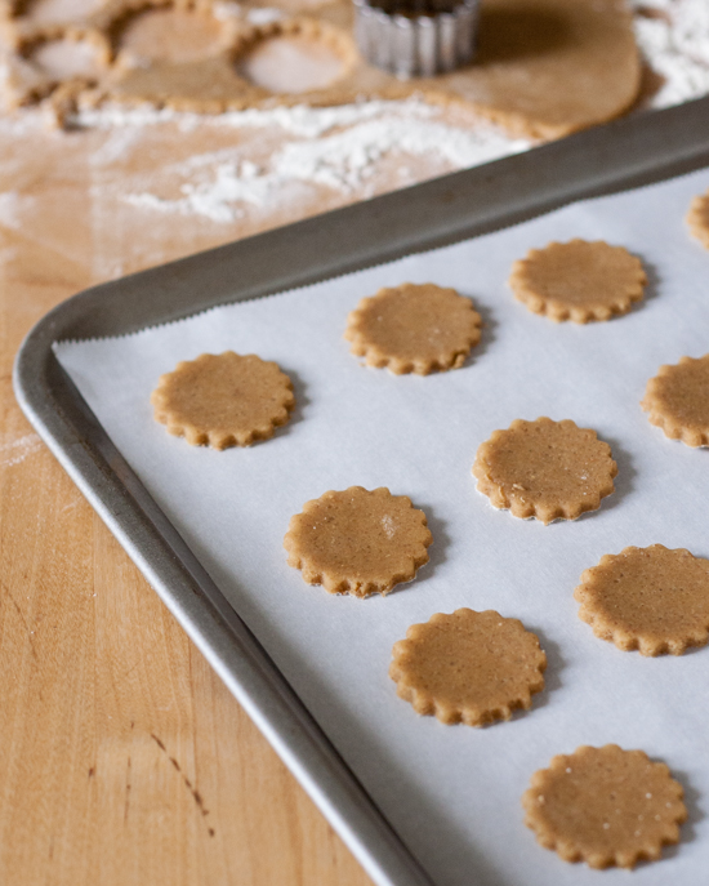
I'd like the distance from the camera to pixel (x=677, y=712). Roughly is fine. Answer in a sentence. It's about 48 centimetres away.
Looking at this photo, what's the depth of the gingerbread cookie dough at (x=605, y=806)? Roughly is fine. Tell me briefly. Depth: 46 centimetres.
Depth order question: does pixel (x=450, y=4) come after pixel (x=466, y=375) going away from the camera? yes
